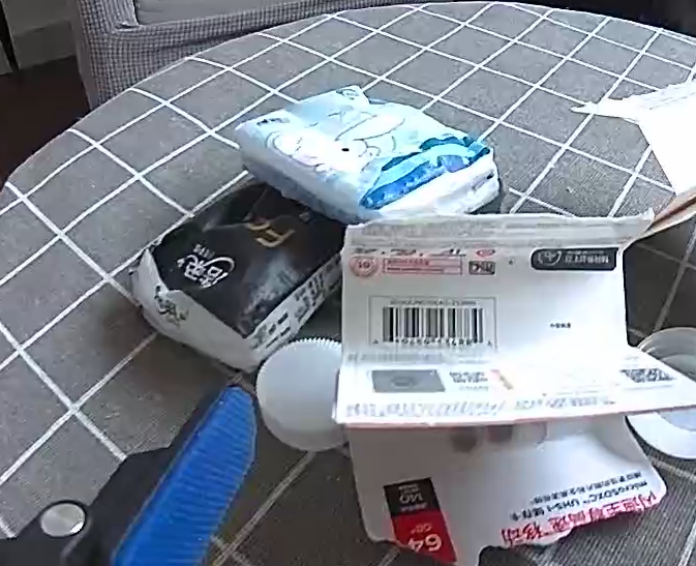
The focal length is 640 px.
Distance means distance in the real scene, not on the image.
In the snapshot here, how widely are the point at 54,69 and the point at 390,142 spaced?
60.92 inches

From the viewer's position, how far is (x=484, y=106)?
10.84 inches

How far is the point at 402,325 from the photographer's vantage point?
0.512 feet

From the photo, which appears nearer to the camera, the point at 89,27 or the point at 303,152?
the point at 303,152

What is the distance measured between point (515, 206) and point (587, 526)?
0.12m

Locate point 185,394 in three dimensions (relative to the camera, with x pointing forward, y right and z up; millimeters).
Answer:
(179, -48, -32)

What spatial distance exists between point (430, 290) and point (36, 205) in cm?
16.9

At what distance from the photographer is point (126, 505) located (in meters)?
0.08

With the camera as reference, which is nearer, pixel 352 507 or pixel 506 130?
pixel 352 507

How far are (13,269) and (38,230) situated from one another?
0.02 meters

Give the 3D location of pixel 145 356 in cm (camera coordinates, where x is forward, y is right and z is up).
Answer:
(18.8, -6.3, -2.3)

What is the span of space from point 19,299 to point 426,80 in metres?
0.21

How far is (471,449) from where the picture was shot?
161mm

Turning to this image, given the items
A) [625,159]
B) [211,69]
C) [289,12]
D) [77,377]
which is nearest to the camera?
[77,377]

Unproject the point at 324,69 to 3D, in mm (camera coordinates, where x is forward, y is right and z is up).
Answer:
(303, -14, 104)

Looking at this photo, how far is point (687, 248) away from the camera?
20.6 centimetres

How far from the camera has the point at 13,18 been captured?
4.438 ft

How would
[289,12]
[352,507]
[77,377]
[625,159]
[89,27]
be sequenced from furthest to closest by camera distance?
[289,12] → [89,27] → [625,159] → [77,377] → [352,507]

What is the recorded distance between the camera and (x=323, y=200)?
179 mm

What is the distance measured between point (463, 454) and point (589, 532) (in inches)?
1.51

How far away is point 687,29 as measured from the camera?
142.8 centimetres

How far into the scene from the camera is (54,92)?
135.3 cm

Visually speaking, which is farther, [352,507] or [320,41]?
[320,41]
